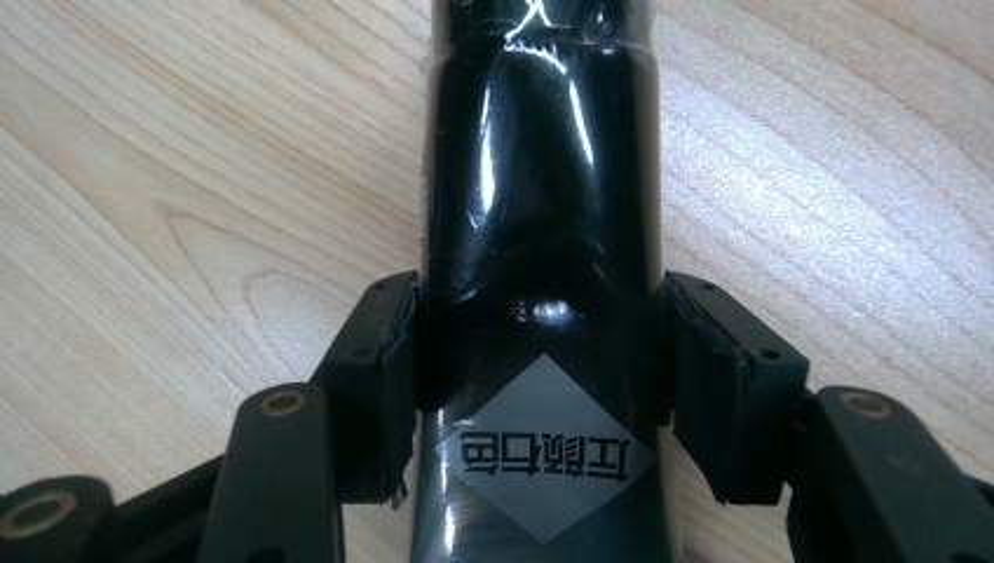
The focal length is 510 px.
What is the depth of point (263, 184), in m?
0.13
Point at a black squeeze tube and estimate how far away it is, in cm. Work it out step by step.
Location: (542, 120)
Edges: (425, 281), (655, 281)
Size in the image = 655 − 425 = 230 px
True size ≈ 3.7 cm
Distance from the camera = focal length × true size / size in the image = 510 × 3.7 / 230 = 8.2 cm
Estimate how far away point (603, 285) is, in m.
0.08
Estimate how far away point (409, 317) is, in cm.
8.2
